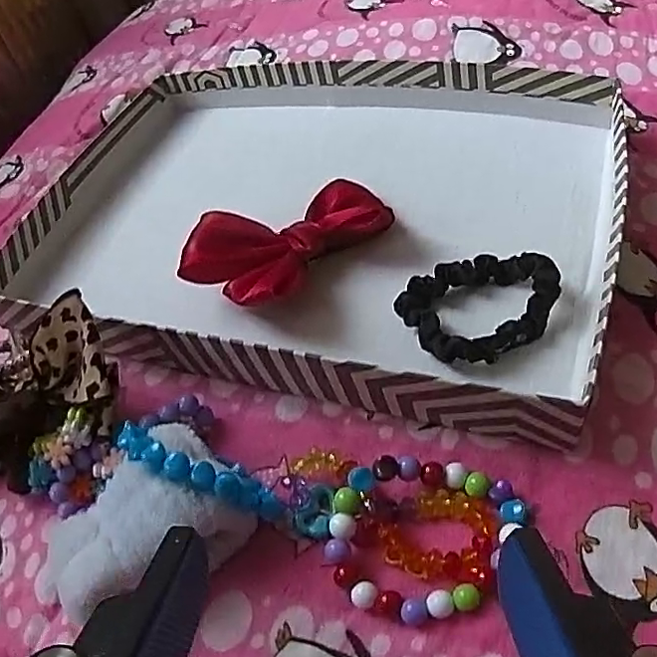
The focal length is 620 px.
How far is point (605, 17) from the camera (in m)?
0.379
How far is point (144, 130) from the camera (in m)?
0.414
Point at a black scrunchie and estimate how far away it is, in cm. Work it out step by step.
Position in the image: (484, 270)
Opposite edges: (396, 312), (554, 305)
Size in pixels = sqrt((554 - 396)^2 + (312 - 305)^2) = 158 px
Physical size: about 6.9 cm
Distance from the camera = focal length * physical size / size in pixels = 620 * 6.9 / 158 = 27.1 cm
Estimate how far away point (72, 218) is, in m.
0.371
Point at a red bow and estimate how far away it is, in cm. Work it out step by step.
Position in the image: (240, 252)
Opposite edges: (178, 271), (393, 217)
Size in pixels = sqrt((393 - 178)^2 + (271 - 217)^2) = 222 px
Physical size: about 11.0 cm
Distance from the camera = focal length * physical size / size in pixels = 620 * 11.0 / 222 = 30.7 cm
